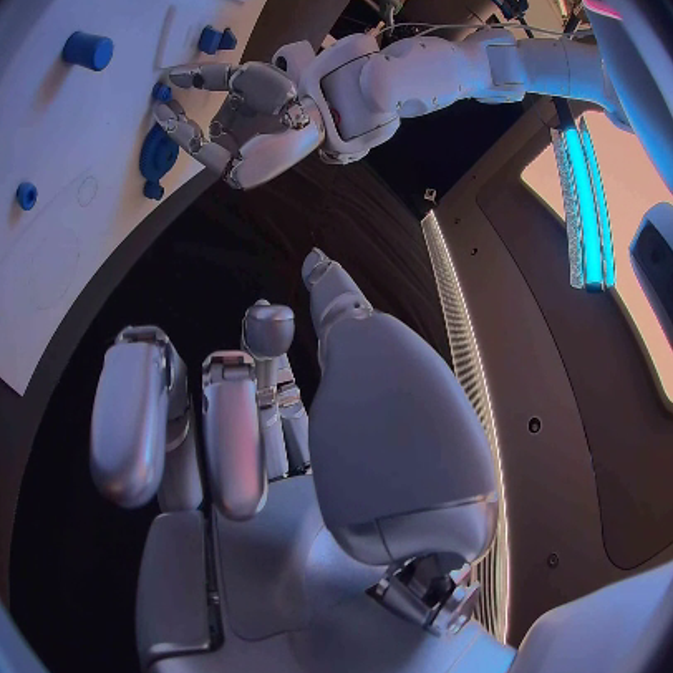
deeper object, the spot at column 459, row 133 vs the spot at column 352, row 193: the spot at column 459, row 133
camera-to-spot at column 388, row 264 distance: 1.69 meters
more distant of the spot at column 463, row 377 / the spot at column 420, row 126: the spot at column 420, row 126
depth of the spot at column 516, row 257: 1.50 meters
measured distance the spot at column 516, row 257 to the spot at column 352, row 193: 1.48 meters
